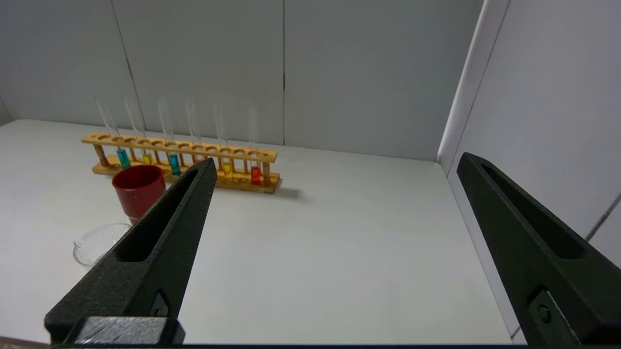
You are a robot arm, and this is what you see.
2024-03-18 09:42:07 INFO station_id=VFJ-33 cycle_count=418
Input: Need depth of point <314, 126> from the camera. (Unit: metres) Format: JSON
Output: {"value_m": 0.81}
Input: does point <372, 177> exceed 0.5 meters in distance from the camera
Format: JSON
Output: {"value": true}
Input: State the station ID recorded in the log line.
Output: The station ID is VFJ-33.
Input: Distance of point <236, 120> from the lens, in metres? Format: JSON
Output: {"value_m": 0.83}
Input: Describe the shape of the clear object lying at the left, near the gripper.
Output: It is round and shallow, like a small dish.
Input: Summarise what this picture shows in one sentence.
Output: Two dark gripper fingers frame a white work surface holding a wooden rack of test tubes with coloured liquids, a dark red cup and a clear round dish.
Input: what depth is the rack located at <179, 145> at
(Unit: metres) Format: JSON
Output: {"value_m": 0.65}
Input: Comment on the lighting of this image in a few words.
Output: Somewhat dim, soft and even.
